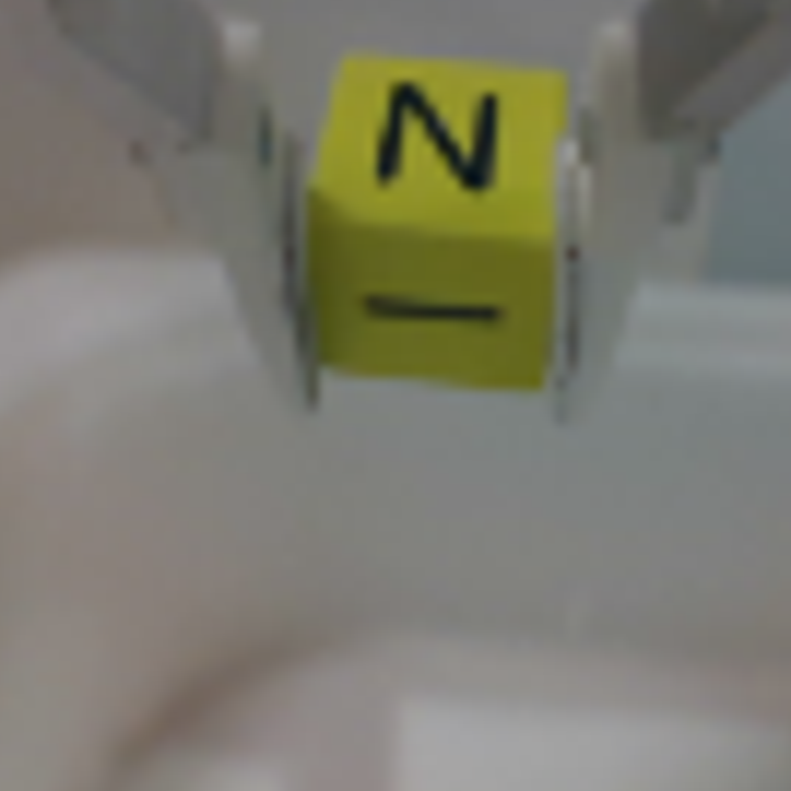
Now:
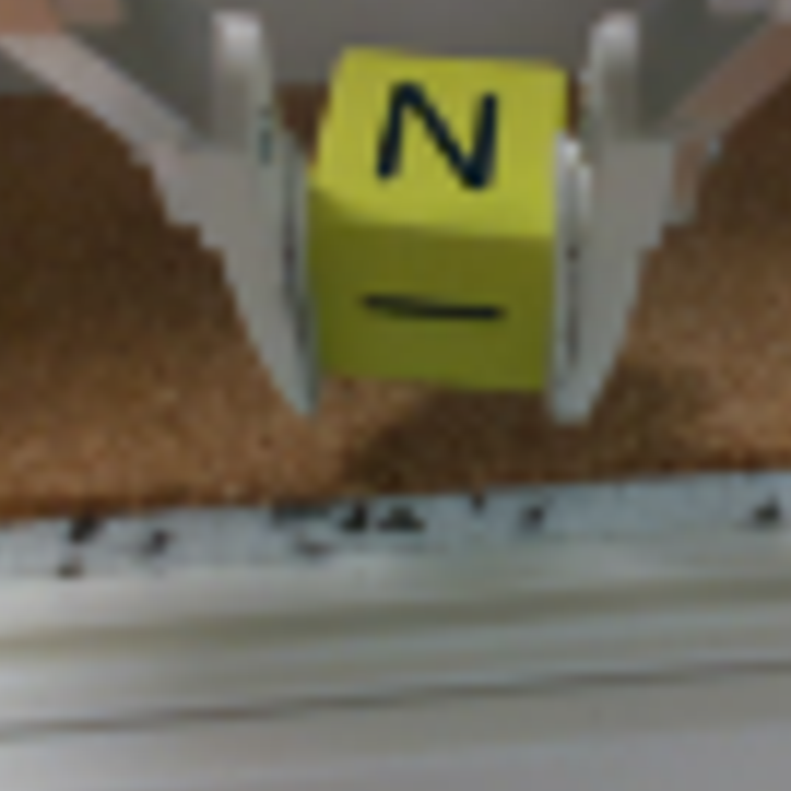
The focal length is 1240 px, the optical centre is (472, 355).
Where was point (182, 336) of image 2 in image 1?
out of view
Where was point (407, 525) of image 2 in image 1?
out of view
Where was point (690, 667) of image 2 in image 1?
out of view
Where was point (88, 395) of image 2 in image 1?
out of view
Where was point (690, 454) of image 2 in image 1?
out of view
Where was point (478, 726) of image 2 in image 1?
out of view
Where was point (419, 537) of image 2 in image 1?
out of view
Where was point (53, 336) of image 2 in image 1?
out of view
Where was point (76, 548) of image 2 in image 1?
out of view
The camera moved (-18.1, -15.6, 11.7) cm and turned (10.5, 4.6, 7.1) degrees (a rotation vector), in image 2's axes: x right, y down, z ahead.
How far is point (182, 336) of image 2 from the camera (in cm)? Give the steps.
Match in image 1: out of view, so can't triangulate
Estimated depth ≈ 23.5 cm
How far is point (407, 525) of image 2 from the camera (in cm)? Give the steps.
Match in image 1: out of view, so can't triangulate
Estimated depth ≈ 18.9 cm
